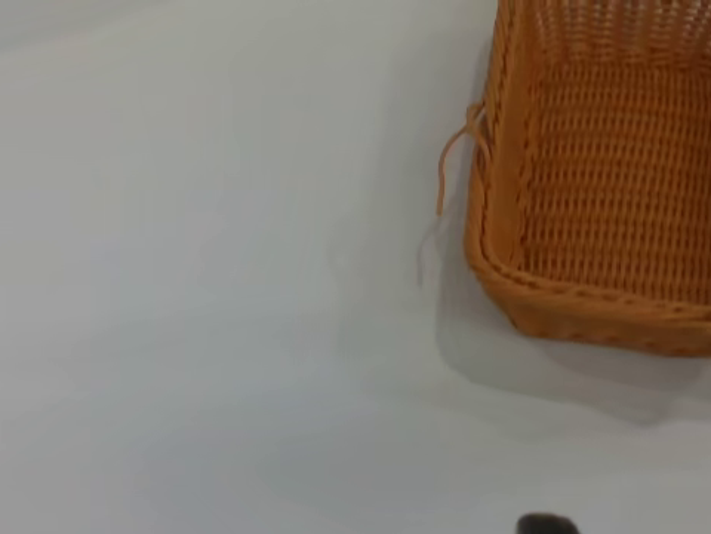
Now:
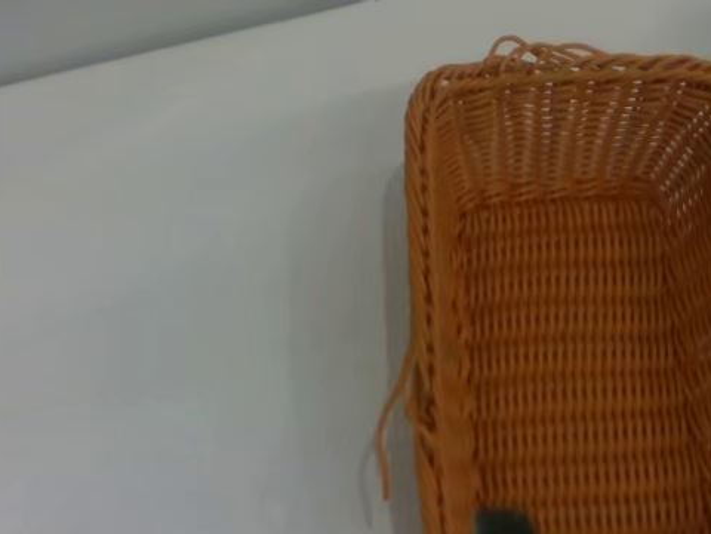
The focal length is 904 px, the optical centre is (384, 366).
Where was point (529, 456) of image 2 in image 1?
[571, 244]
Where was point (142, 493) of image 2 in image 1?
[234, 226]
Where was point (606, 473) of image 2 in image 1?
[637, 266]
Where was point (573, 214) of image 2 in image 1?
[644, 78]
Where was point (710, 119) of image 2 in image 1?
out of view
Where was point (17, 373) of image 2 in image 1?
[149, 126]
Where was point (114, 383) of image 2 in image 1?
[227, 146]
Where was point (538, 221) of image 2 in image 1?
[612, 79]
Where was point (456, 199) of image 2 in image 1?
[543, 51]
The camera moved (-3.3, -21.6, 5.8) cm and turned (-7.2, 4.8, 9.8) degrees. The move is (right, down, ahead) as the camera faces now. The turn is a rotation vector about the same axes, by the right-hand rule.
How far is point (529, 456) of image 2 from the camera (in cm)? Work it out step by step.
Match in image 1: (571, 244)
Lens distortion: small
With the camera's turn undone = (571, 244) rotated by (7.2, -4.8, -9.8) degrees = (464, 104)
Disparity in y = 104 - 456 = -352 px
Pixels from centre = 104 - 366 = -262 px
Depth = (focal length * move down - pixels from centre * move ahead) / disparity = (904 * (-21.6) - (-262) * 5.8) / (-352) = (-19526.4 - (-1519.6)) / (-352) = -18006.8 / (-352) = 51.2 cm
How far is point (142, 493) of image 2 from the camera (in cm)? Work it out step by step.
Match in image 1: (234, 226)
Lens distortion: small
With the camera's turn undone = (234, 226) rotated by (7.2, -4.8, -9.8) degrees = (117, 139)
Disparity in y = 139 - 493 = -354 px
Pixels from centre = 139 - 366 = -227 px
Depth = (focal length * move down - pixels from centre * move ahead) / disparity = (904 * (-21.6) - (-227) * 5.8) / (-354) = (-19526.4 - (-1316.6)) / (-354) = -18209.8 / (-354) = 51.4 cm
